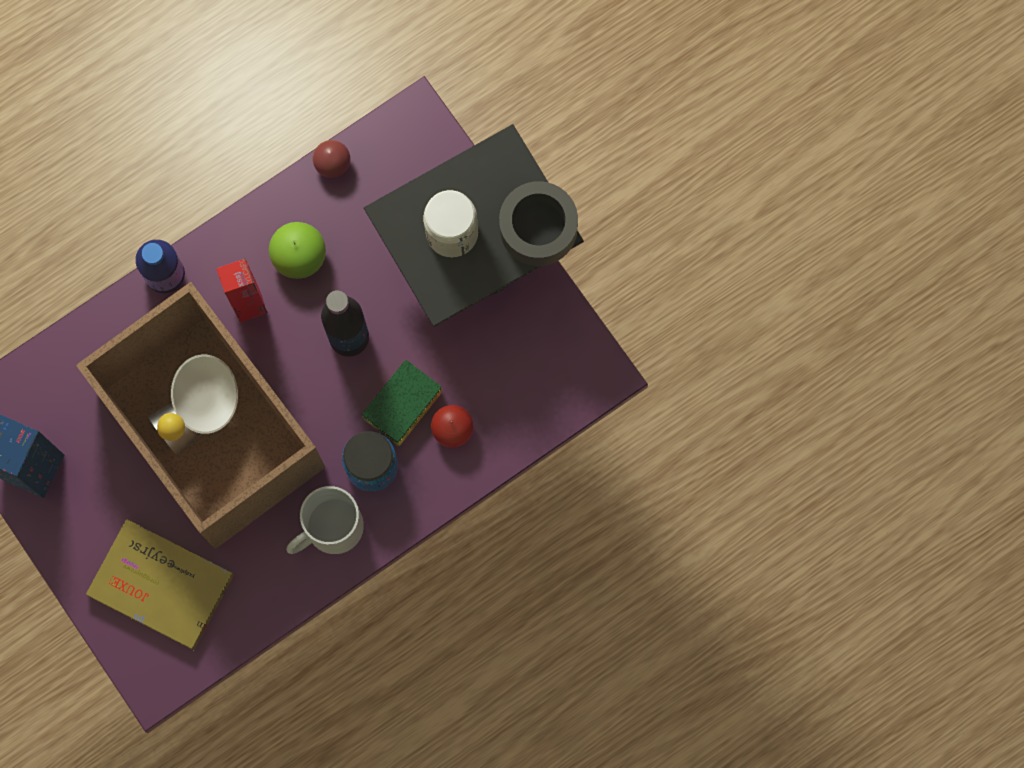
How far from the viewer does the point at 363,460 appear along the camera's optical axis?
355.3 cm

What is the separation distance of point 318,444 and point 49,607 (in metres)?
0.906

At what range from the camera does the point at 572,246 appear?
11.627 feet

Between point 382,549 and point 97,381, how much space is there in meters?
0.478

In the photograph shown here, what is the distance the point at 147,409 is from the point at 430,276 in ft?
1.572

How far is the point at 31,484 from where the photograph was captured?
11.613ft

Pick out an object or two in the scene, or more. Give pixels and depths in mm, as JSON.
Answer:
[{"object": "sponge", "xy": [402, 402], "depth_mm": 3629}, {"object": "bottle", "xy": [344, 324], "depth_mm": 3518}]

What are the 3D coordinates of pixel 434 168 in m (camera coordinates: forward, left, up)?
(3.569, 0.111, 0.310)

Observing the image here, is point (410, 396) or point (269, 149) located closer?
point (410, 396)

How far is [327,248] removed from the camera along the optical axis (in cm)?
371.2

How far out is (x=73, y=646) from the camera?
14.163 feet

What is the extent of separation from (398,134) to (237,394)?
475 millimetres

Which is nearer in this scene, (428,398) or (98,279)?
(428,398)

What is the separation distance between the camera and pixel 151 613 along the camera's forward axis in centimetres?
358.2

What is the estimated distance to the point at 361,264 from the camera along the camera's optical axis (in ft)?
12.163

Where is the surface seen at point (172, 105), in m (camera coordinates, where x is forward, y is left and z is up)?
(4.510, 0.616, 0.506)

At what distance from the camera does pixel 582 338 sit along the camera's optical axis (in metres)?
3.682
